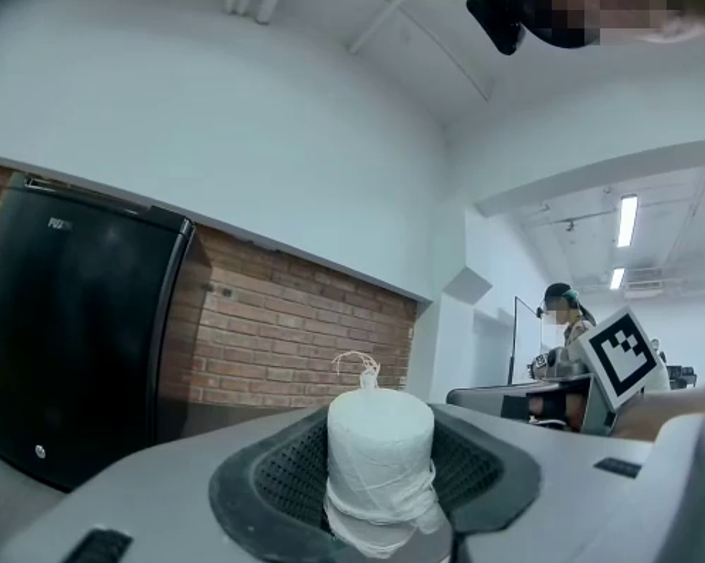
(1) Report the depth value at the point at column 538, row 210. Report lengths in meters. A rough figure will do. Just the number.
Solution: 2.20
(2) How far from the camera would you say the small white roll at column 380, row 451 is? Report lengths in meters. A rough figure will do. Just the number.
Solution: 0.07
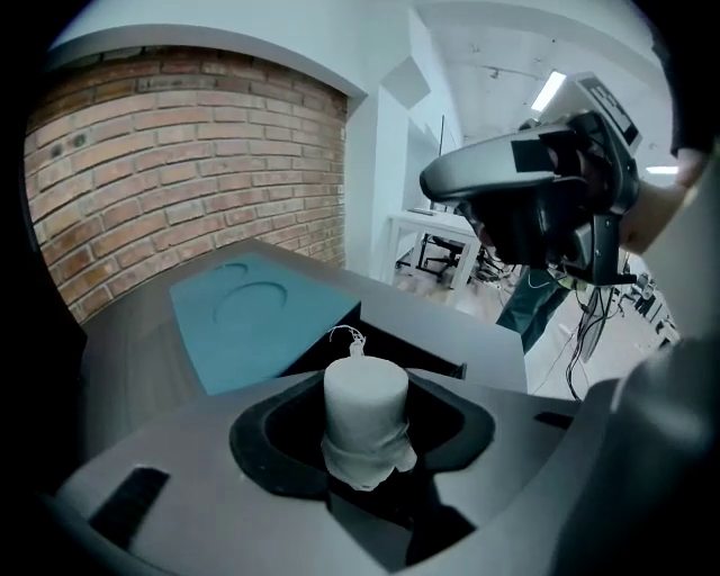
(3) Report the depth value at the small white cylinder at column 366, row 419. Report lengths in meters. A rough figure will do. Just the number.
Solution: 0.06
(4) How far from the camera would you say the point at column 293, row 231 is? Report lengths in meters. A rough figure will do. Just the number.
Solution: 0.71
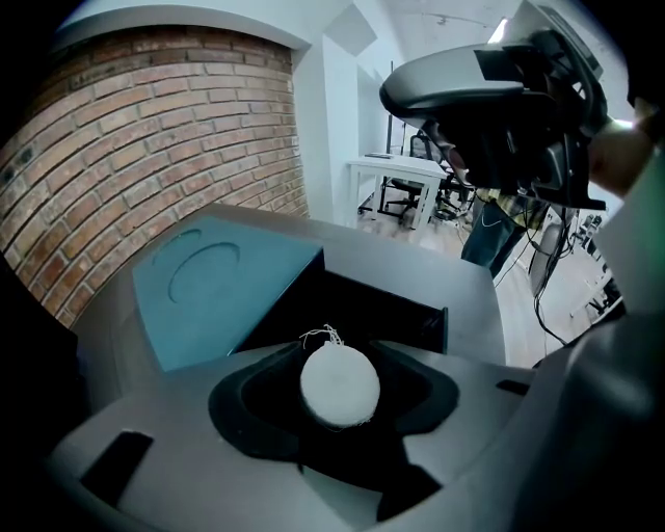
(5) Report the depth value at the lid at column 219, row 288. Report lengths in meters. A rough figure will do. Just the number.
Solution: 0.10
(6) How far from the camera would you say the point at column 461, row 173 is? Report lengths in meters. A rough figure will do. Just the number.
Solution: 0.10
